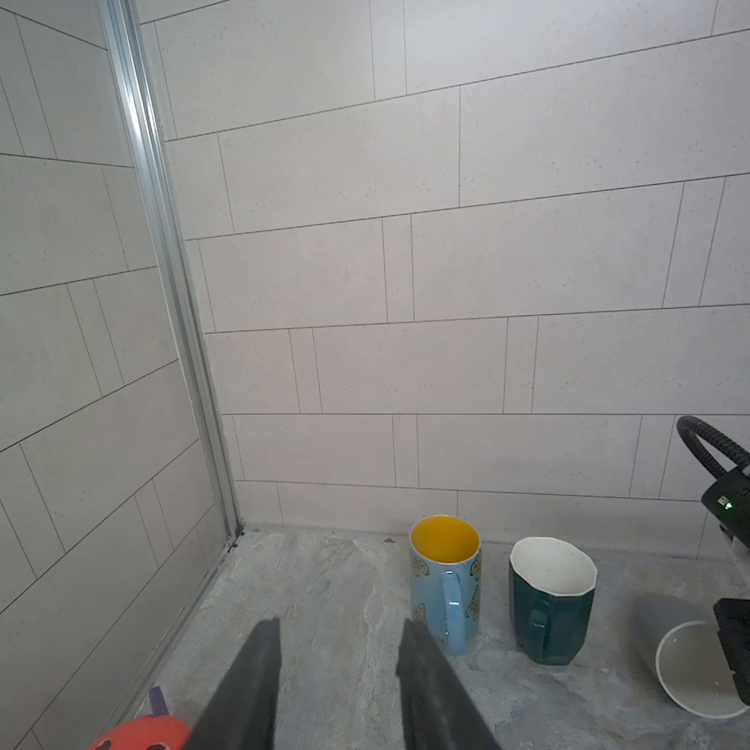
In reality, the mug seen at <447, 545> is 78 millimeters wide.
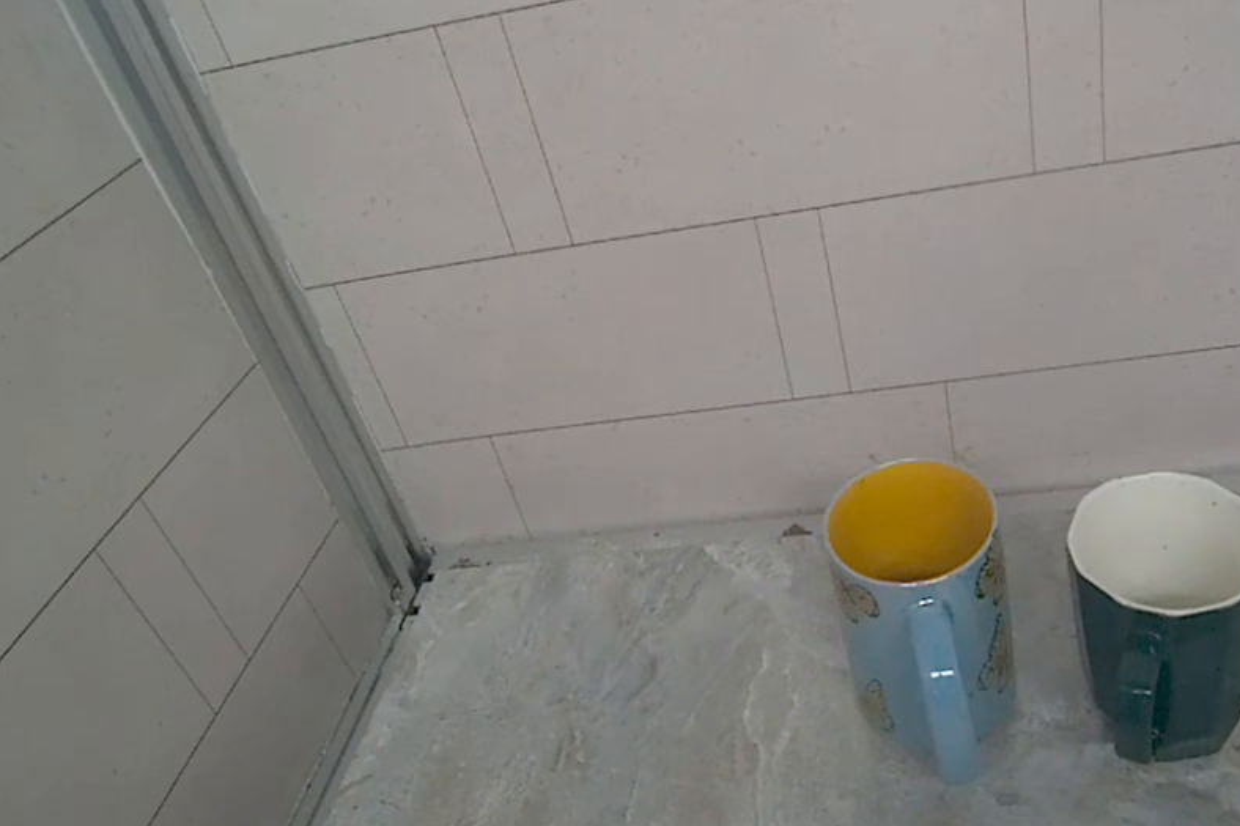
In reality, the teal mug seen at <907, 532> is 76 millimeters wide.
